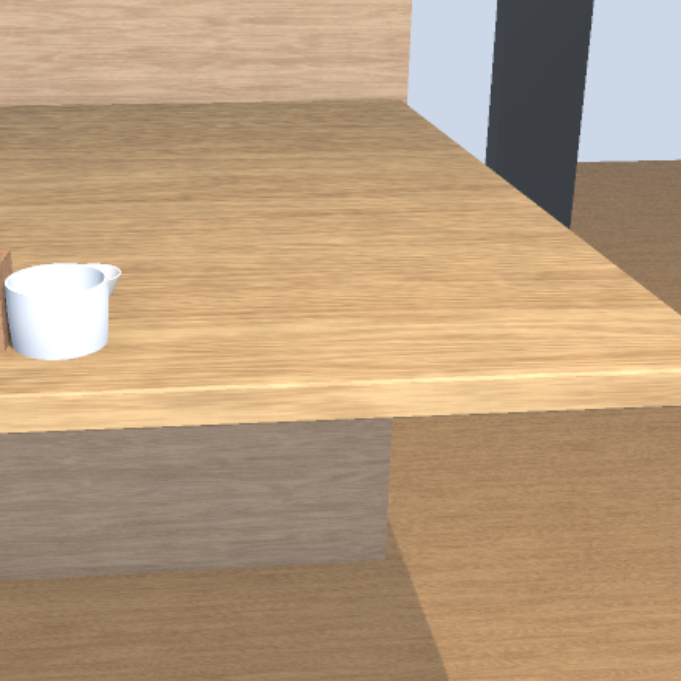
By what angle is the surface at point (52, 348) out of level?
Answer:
85 deg.
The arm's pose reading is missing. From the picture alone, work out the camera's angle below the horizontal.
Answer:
22 deg.
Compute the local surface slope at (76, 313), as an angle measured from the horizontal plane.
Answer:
89 deg.
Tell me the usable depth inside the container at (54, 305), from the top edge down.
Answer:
0.047 m.
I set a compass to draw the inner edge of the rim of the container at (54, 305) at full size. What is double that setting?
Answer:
0.070 m.
